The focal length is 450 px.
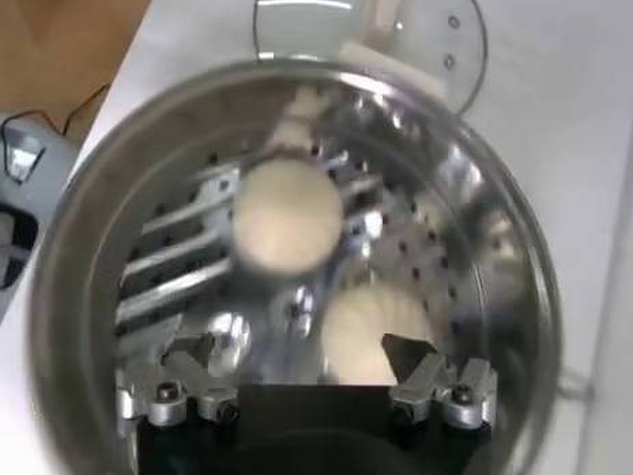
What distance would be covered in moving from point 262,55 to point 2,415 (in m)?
0.46

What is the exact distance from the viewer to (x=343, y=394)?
164 millimetres

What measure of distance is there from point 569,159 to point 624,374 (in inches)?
9.62

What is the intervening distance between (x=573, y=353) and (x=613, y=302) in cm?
7.6

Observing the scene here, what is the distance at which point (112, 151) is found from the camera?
245 millimetres

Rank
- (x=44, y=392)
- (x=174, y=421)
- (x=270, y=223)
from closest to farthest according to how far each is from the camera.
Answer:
(x=174, y=421), (x=44, y=392), (x=270, y=223)

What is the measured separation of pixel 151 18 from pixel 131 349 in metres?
0.40

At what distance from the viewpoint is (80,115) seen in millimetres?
1174

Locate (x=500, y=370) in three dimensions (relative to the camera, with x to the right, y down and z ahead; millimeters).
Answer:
(109, 80, 276)

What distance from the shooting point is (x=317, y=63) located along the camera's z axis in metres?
0.28

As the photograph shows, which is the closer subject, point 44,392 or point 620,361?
point 44,392

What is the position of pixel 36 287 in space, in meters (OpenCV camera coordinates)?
(-0.151, 0.027, 0.227)

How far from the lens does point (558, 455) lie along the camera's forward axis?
0.48m

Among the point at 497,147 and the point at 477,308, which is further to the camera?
the point at 497,147

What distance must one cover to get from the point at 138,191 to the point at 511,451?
280 millimetres

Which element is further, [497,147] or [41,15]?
[41,15]

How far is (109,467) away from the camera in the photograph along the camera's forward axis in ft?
0.78

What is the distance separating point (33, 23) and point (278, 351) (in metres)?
1.38

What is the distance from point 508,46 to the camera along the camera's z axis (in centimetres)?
57.2

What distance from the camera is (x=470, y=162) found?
0.951ft

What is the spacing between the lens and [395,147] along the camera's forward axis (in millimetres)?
320

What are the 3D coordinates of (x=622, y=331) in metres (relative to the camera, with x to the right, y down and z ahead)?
(0.325, 0.100, 0.501)

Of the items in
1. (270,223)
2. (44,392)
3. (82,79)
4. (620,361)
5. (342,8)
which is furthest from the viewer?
(82,79)
